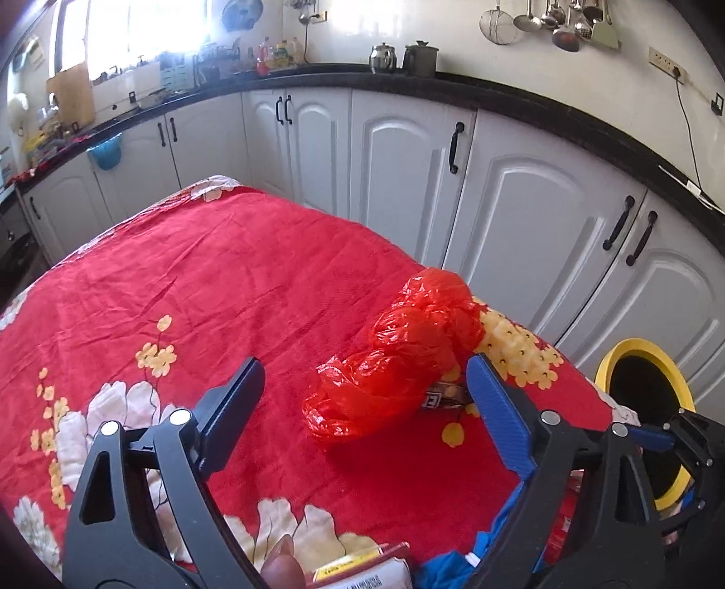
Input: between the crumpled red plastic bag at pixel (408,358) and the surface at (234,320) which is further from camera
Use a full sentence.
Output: Comparing the surface at (234,320) and the crumpled red plastic bag at pixel (408,358), the more distant object is the surface at (234,320).
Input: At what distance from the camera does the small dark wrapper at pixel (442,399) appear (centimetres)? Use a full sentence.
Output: From where the picture was taken, the small dark wrapper at pixel (442,399) is about 15.9 cm away.
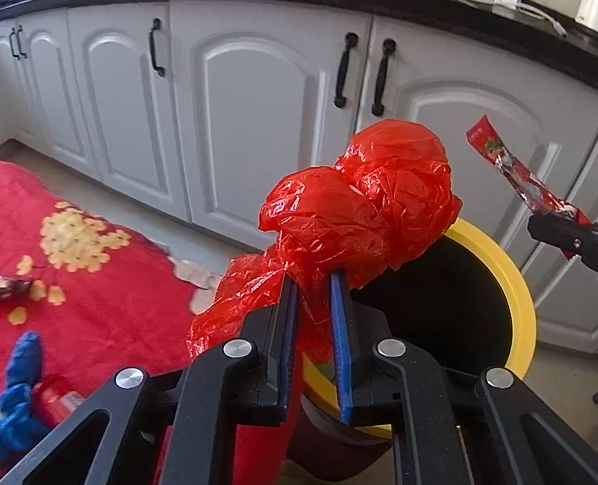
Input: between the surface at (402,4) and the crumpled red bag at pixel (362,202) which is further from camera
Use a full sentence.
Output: Comparing the crumpled red bag at pixel (362,202) and the surface at (402,4), the more distant object is the surface at (402,4).
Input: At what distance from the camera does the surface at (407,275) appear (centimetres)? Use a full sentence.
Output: From where the picture was taken, the surface at (407,275) is about 44.2 cm away.
